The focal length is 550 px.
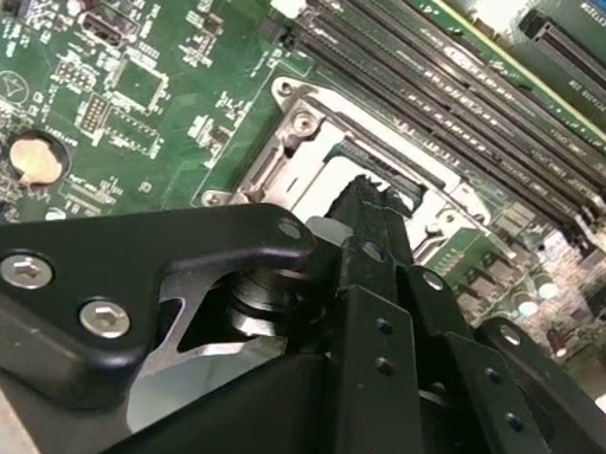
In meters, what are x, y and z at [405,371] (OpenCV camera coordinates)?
(0.015, 0.022, 0.082)

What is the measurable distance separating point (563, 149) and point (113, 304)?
0.181m

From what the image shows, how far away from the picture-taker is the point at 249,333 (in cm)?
10.8

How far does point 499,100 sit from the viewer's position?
0.638 feet

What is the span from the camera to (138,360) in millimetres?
70

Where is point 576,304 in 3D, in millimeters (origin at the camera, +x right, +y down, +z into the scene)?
(124, 35, 242)

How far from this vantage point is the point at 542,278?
0.233 meters

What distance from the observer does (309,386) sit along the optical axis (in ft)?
0.264

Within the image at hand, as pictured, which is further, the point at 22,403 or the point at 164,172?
the point at 164,172

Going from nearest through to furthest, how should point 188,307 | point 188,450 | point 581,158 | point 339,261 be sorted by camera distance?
point 188,450 < point 188,307 < point 339,261 < point 581,158

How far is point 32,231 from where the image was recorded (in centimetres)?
7.9

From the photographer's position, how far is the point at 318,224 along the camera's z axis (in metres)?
0.132

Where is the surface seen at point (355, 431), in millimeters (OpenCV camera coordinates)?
(6, 25, 67)

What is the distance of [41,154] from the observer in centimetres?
21.8

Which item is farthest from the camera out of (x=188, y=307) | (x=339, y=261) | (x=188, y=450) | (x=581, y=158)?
(x=581, y=158)

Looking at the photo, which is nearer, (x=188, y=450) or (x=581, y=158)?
(x=188, y=450)

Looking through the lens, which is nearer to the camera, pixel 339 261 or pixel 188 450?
pixel 188 450

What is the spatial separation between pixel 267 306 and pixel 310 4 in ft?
0.369

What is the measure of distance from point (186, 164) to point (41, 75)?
0.061 meters

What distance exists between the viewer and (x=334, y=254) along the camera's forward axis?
122 mm

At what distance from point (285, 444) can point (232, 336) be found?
0.132 ft

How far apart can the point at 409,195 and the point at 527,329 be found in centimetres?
9.4

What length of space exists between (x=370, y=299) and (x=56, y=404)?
52 millimetres
